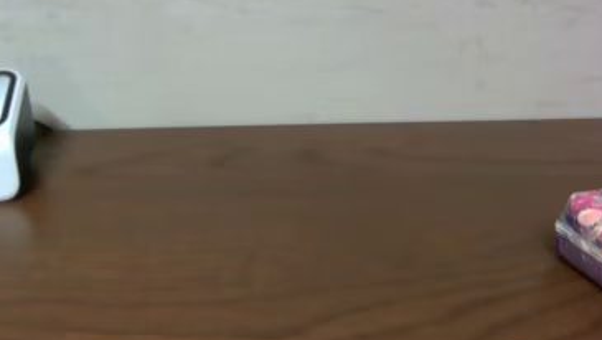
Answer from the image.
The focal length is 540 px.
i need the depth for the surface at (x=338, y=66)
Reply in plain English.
The estimated depth of the surface at (x=338, y=66) from the camera is 57.9 cm.

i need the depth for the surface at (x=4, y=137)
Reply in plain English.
The estimated depth of the surface at (x=4, y=137) from the camera is 41.2 cm.

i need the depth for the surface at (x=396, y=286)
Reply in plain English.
The estimated depth of the surface at (x=396, y=286) from the camera is 37.8 cm.

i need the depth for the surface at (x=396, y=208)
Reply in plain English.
The estimated depth of the surface at (x=396, y=208) from the camera is 47.2 cm.

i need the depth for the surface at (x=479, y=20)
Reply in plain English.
The estimated depth of the surface at (x=479, y=20) from the camera is 58.9 cm.

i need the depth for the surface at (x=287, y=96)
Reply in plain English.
The estimated depth of the surface at (x=287, y=96) from the camera is 58.6 cm.

